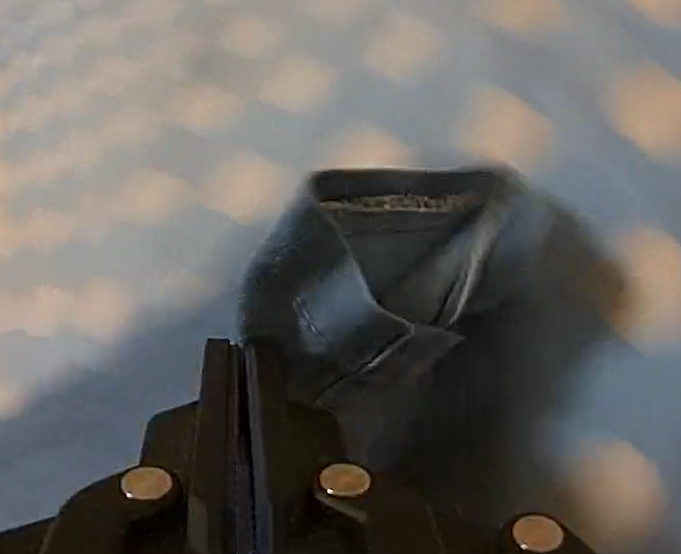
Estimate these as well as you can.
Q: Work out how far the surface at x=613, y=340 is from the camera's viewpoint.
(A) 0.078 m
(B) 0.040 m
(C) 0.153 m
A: (C)
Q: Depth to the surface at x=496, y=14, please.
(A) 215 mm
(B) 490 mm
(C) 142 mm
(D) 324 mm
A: (A)
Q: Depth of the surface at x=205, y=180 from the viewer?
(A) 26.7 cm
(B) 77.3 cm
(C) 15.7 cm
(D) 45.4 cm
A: (A)
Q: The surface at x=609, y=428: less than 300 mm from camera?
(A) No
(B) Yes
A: (B)
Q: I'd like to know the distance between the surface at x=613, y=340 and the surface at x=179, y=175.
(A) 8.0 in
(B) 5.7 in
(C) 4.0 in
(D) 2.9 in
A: (A)
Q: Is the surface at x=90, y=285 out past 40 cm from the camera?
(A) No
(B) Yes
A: (A)
